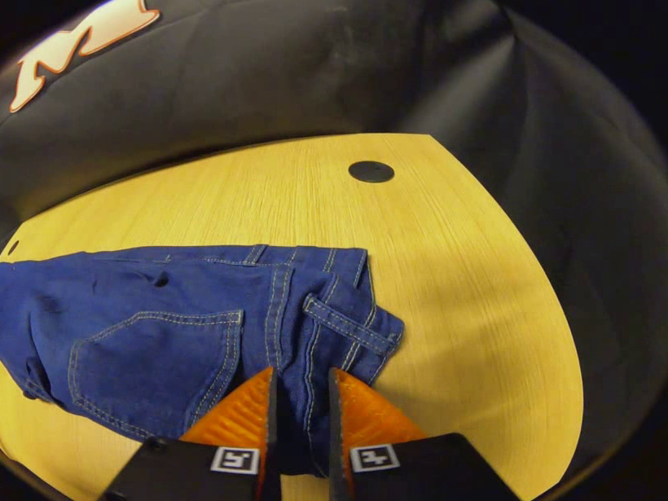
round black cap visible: Yes.
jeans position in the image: (x=148, y=324)
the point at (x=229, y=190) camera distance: 29.5 centimetres.
